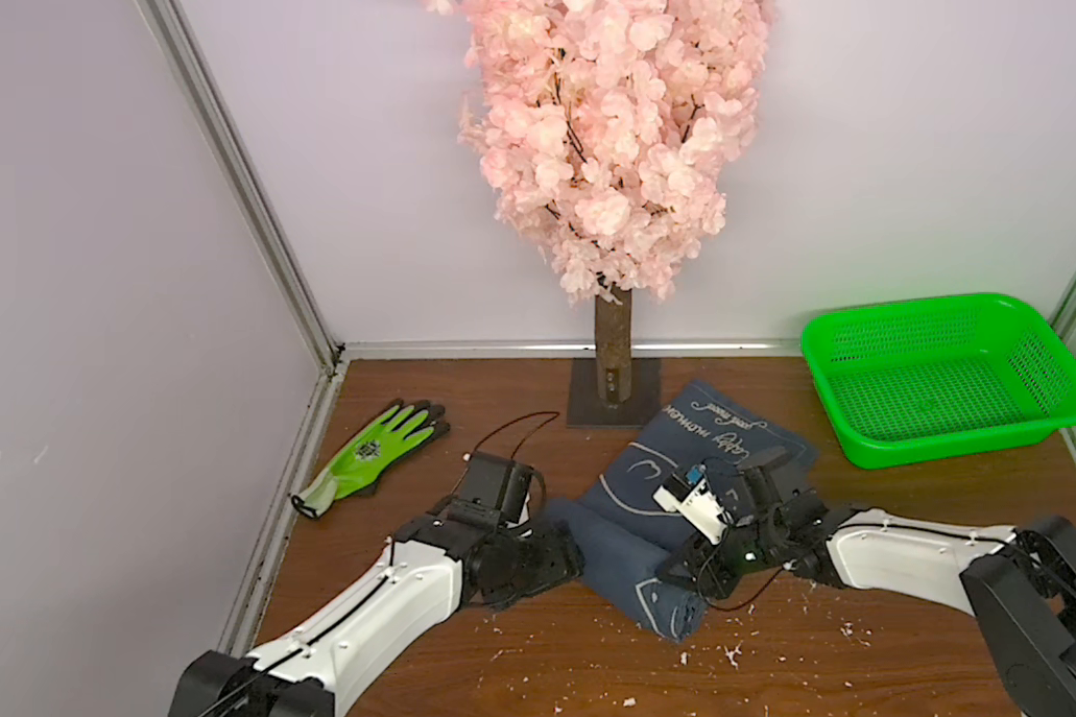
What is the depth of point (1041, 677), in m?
0.50
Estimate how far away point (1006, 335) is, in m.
1.17
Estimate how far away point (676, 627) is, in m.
0.88
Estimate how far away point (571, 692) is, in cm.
88.1
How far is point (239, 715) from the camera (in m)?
0.47
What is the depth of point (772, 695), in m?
0.88
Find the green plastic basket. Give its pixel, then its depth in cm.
(951, 377), 118.9 cm
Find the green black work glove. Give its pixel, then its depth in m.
(408, 425), 1.115 m
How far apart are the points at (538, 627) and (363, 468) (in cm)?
35.8
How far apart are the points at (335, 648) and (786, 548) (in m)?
0.43
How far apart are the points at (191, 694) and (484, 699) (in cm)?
47.4
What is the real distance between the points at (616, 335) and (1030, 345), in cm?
63.2
